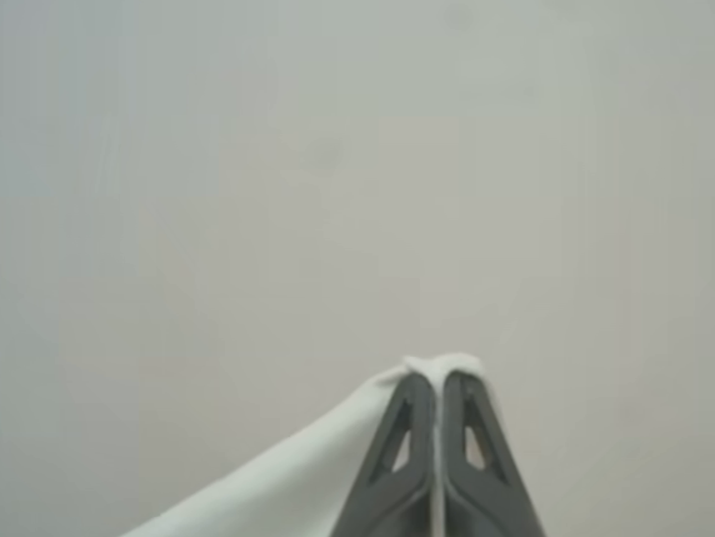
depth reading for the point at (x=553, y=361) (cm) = 54
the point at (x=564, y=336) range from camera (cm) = 54
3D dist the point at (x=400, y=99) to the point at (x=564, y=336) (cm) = 26
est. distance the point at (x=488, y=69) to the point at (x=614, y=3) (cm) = 12
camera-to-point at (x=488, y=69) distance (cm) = 57
